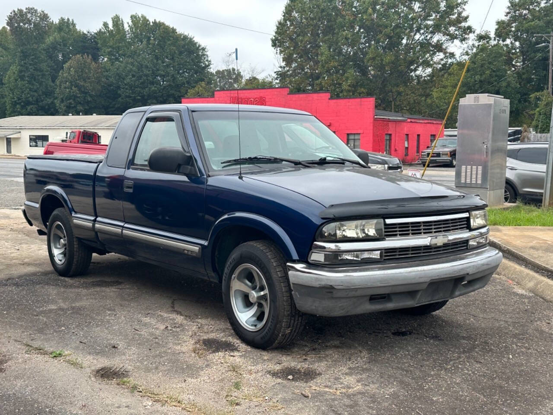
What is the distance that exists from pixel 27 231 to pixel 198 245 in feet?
19.5

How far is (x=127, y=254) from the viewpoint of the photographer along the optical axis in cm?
579

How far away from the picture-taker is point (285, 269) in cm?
415

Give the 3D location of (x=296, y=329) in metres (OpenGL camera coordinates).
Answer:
(0.14, -0.84, -4.22)

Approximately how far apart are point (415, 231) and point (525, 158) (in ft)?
33.8

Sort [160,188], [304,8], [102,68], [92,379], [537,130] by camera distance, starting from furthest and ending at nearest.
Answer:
[102,68] → [304,8] → [537,130] → [160,188] → [92,379]

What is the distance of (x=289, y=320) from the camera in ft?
13.6

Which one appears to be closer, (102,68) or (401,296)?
(401,296)

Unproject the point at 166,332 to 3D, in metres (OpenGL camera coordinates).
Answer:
(-0.86, -0.98, -4.77)

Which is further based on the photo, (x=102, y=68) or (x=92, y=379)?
(x=102, y=68)

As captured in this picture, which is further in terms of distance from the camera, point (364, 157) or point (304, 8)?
point (304, 8)

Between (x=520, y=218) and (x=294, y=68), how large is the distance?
5648 cm

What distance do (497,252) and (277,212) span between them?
188 cm

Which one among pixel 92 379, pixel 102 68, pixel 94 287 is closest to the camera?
pixel 92 379

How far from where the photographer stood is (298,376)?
3.92 metres

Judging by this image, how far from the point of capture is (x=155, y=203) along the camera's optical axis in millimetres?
5242

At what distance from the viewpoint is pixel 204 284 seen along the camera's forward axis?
643 cm

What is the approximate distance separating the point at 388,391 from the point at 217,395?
1029 mm

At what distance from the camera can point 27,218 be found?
24.4 feet

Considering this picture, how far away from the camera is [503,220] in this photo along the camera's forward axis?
32.8ft

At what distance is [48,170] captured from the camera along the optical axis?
6.89m

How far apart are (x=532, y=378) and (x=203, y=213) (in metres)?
2.60

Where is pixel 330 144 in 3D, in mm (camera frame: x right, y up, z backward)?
(509, 594, -5730)
